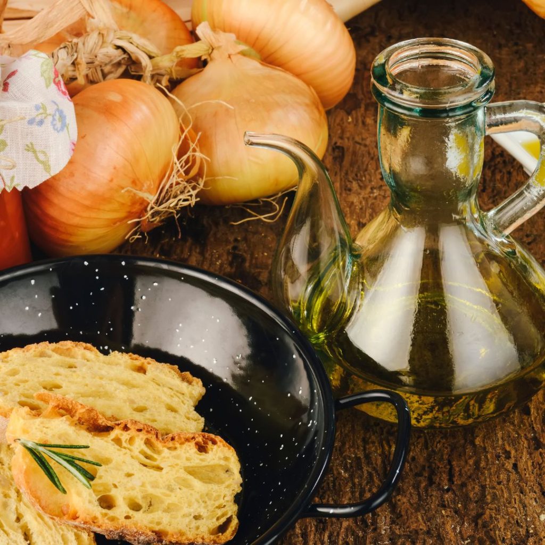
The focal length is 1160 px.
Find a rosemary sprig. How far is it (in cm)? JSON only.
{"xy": [61, 460], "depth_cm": 44.5}
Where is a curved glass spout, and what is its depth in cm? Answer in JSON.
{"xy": [313, 247], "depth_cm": 51.8}
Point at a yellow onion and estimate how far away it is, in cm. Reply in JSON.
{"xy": [242, 111], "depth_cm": 63.6}
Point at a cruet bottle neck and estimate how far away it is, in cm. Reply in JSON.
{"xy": [431, 125], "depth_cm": 45.3}
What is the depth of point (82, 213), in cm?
58.4
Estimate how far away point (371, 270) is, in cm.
50.6
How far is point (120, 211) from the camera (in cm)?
59.8
